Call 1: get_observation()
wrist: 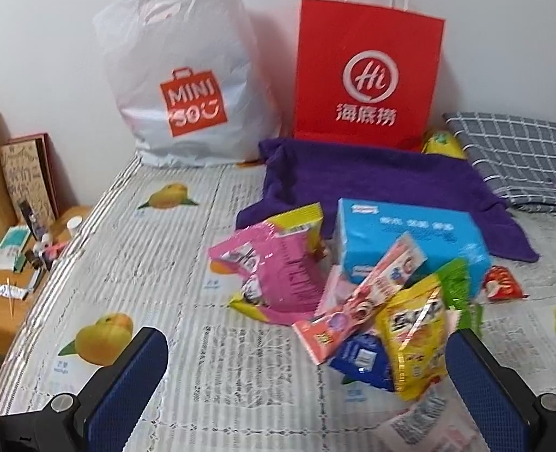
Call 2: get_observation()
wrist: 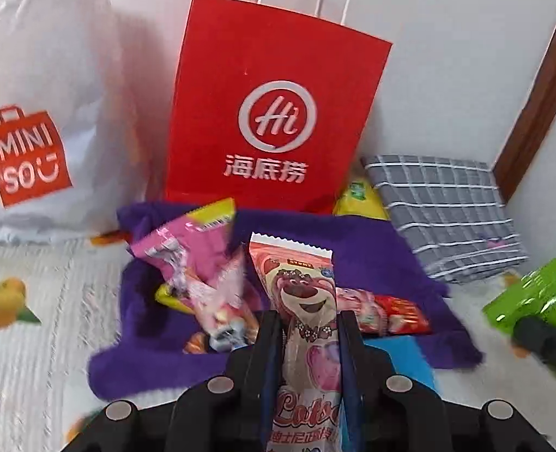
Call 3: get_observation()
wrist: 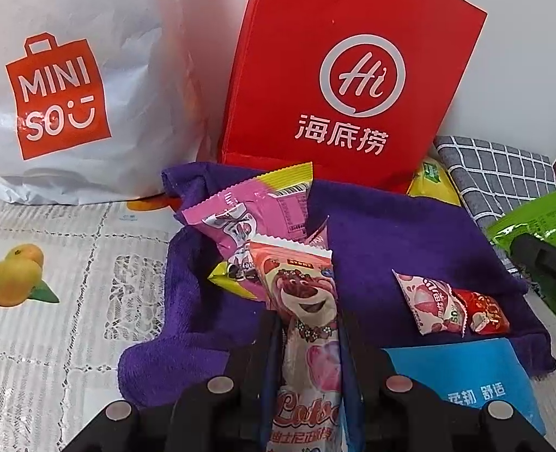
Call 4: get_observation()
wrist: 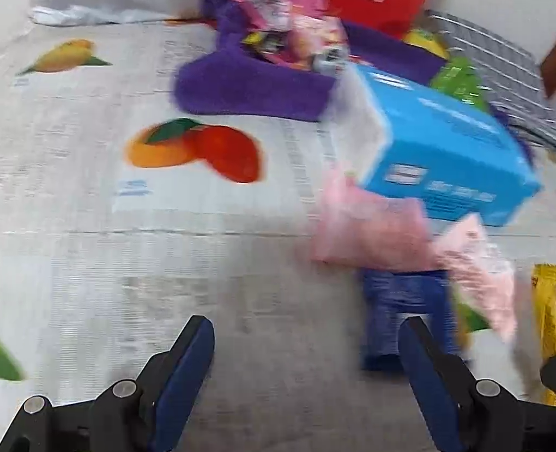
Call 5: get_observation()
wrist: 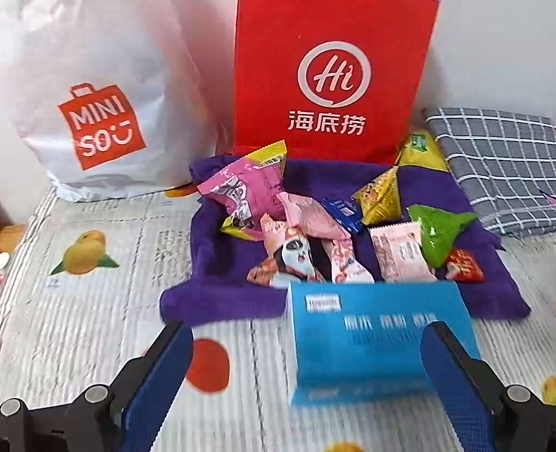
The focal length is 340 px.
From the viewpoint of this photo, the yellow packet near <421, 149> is 460 mm away.
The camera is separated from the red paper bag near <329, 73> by 352 mm.
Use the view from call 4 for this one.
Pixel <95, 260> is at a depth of 133 mm.
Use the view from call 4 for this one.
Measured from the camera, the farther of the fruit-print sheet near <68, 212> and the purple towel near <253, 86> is the purple towel.
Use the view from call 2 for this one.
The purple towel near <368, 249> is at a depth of 440 mm.
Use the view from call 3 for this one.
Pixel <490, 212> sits 371 mm from the camera.
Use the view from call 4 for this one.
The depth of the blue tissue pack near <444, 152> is 169 mm.
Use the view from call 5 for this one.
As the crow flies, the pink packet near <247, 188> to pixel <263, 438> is 230 mm.
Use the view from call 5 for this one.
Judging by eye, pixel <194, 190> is 424 mm from the camera.
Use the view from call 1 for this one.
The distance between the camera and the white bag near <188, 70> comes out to 427 mm.
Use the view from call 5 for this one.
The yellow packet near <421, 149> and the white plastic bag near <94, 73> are 442 mm apart.
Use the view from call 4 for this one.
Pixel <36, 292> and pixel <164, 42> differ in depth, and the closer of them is pixel <36, 292>.
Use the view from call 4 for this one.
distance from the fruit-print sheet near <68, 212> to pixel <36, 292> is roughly 45 mm
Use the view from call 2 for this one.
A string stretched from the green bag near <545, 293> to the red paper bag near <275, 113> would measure 301 mm.
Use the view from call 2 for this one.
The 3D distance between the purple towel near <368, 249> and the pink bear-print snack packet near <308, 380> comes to 365 mm.
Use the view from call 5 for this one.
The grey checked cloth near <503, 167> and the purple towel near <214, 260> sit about 473 mm from each other.
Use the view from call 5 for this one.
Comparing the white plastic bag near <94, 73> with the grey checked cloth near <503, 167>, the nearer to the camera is the white plastic bag.
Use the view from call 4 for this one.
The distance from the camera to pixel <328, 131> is 234 mm.
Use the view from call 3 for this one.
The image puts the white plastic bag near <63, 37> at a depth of 177 mm.
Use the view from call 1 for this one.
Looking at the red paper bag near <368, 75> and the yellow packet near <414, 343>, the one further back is the red paper bag.
